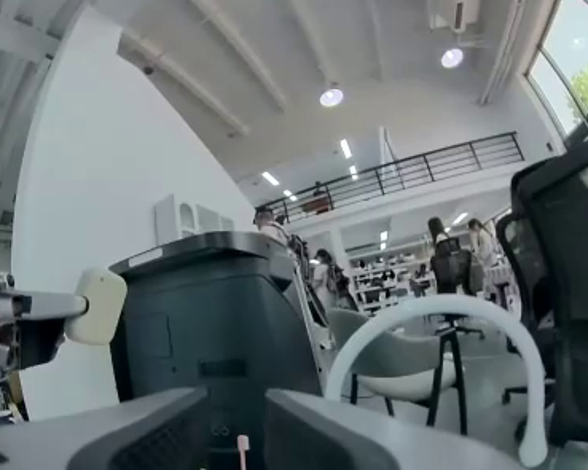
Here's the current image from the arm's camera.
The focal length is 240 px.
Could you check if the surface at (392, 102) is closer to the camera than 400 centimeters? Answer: No
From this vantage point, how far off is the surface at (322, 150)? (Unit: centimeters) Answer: About 594.1 centimeters
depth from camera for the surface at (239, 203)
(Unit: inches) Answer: About 138.7 inches
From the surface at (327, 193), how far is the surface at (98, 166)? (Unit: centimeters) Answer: About 562.5 centimeters
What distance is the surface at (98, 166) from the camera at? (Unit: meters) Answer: About 0.644 meters
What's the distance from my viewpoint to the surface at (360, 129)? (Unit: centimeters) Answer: About 569.9 centimeters
